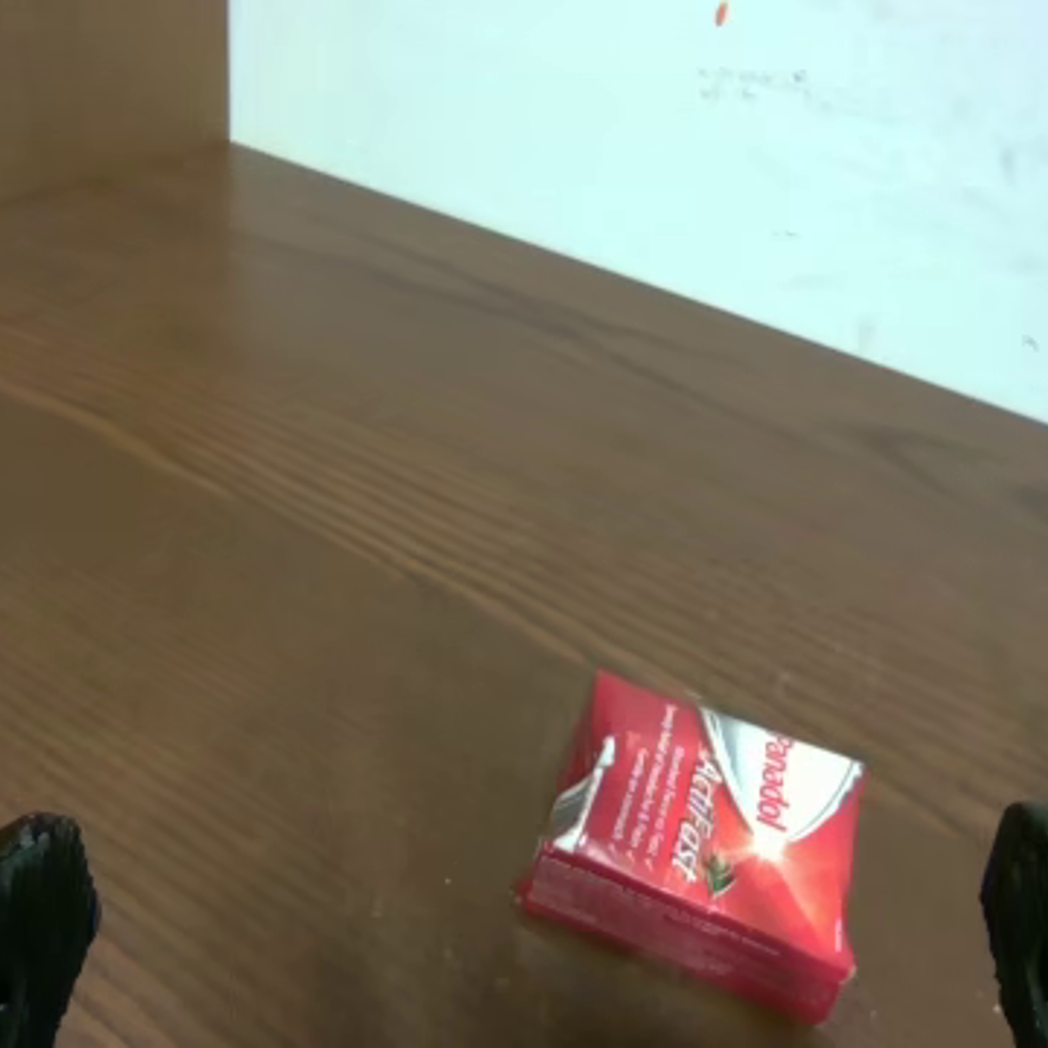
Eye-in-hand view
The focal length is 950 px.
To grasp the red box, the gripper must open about 8.1 centimetres.
